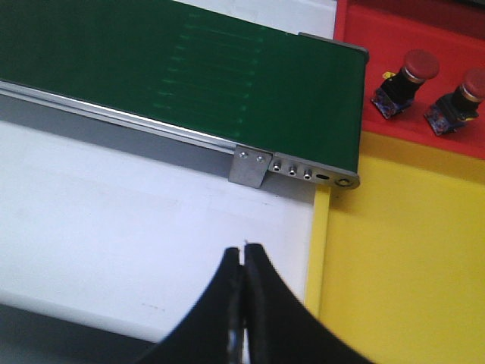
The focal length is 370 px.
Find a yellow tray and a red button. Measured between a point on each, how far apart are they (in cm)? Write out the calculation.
Yellow tray: pixel (398, 287), depth ~ 35.4 cm
Red button: pixel (421, 64), depth ~ 38.9 cm
Gap across the image ~ 22.4 cm
Depth gap = 38.9 - 35.4 = 3.5 cm
Total distance = sqrt(gap across the image**2 + depth gap**2) = sqrt(22.4**2 + 3.5**2) = 22.7 cm
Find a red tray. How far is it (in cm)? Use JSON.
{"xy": [445, 28], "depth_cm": 53.7}
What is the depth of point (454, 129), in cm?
42.9
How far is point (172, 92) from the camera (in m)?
0.339
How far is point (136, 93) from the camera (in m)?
0.333
